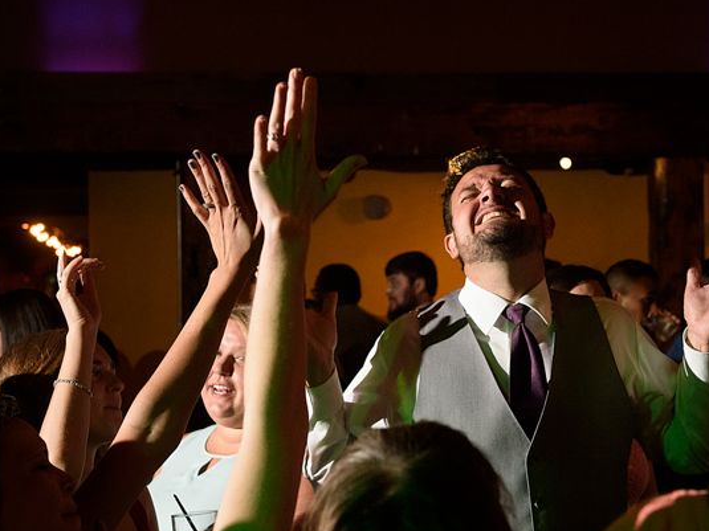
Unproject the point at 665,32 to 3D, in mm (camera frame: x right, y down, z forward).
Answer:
(1472, -1103, 3994)

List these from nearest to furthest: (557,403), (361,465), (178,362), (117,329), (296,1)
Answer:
(361,465), (178,362), (557,403), (296,1), (117,329)

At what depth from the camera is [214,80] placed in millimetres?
4655

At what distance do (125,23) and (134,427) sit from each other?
11.0ft

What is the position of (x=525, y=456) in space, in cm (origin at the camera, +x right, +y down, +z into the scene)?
(32, 35, 156)

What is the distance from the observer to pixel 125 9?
4082 mm

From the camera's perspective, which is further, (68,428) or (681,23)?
(681,23)

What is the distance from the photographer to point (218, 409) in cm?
188

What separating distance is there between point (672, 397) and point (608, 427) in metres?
0.15

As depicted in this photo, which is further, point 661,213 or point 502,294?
point 661,213

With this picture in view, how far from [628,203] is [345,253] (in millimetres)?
2157

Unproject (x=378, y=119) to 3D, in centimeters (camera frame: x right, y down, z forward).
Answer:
(12, -72, 430)

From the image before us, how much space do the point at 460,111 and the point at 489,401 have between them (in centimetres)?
284

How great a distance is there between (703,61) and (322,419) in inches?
135

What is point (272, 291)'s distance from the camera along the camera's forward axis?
0.86 metres

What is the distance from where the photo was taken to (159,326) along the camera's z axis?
598 cm

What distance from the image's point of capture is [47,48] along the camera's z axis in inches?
174

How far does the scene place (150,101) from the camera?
457 cm

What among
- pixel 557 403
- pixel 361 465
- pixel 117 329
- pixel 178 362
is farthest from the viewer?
pixel 117 329

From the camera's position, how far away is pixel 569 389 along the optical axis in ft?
5.36

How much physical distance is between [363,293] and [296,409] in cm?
536

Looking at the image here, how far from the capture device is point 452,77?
4517 mm

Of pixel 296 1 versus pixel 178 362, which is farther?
pixel 296 1
